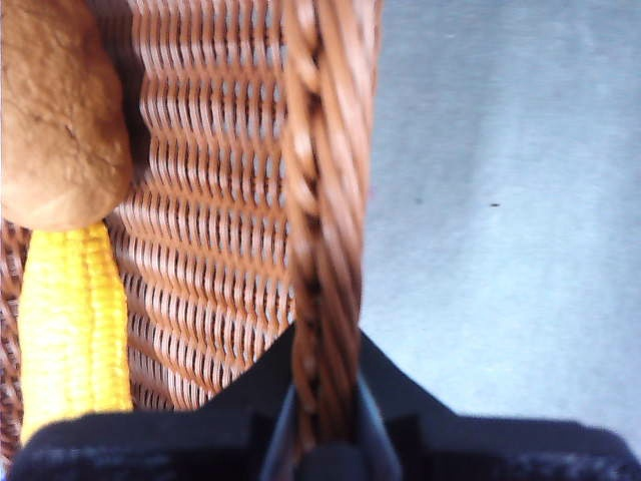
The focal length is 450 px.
the spot at pixel (252,322)-to-spot at pixel (567,238) depth gap = 0.142 metres
distance from camera to the spot at pixel (9,244) = 0.227 metres
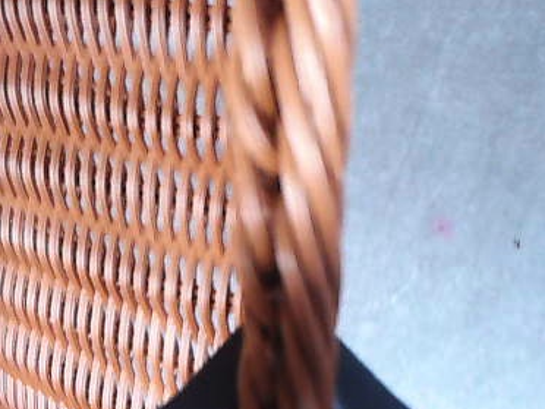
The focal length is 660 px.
distance from camera to the spot at pixel (303,260) = 0.087 metres
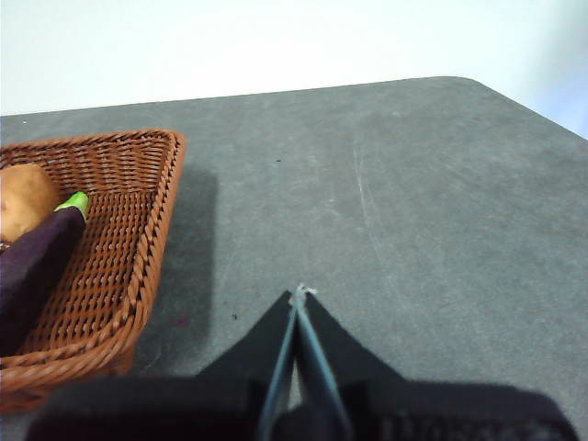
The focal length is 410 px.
distance from camera to the spot at pixel (285,187) = 0.441 metres
